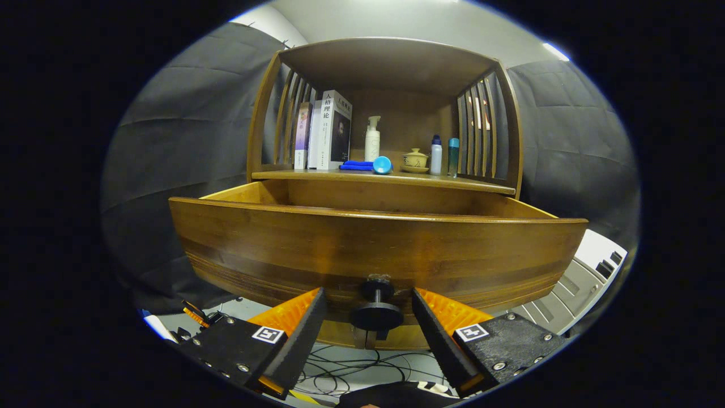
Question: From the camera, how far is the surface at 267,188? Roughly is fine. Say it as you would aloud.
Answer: Thirty-five centimetres.

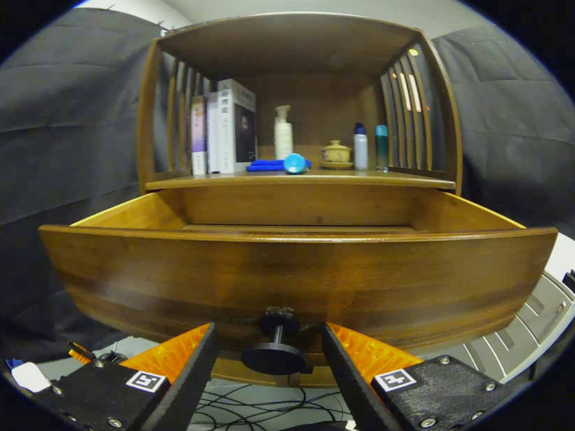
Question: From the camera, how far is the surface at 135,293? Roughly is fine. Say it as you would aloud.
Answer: Fourteen centimetres.

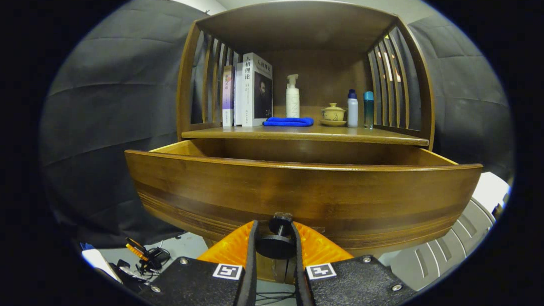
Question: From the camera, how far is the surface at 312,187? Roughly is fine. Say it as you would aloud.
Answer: Twelve centimetres.

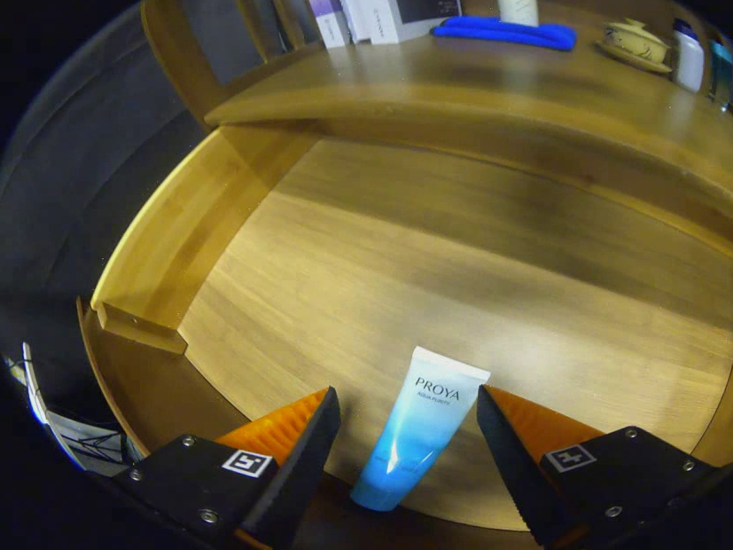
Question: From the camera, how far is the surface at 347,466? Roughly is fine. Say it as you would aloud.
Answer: Fifteen centimetres.

